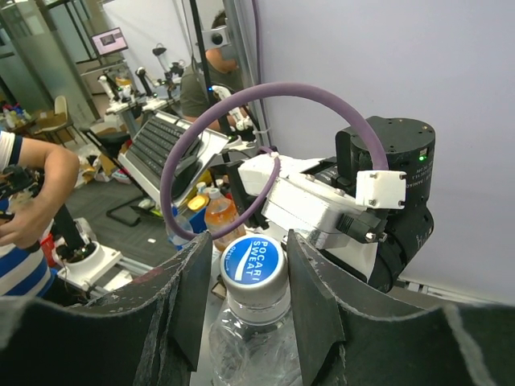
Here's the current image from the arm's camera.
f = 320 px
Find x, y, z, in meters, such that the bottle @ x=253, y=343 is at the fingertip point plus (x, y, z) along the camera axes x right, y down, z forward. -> 0.002, 0.051, 0.002
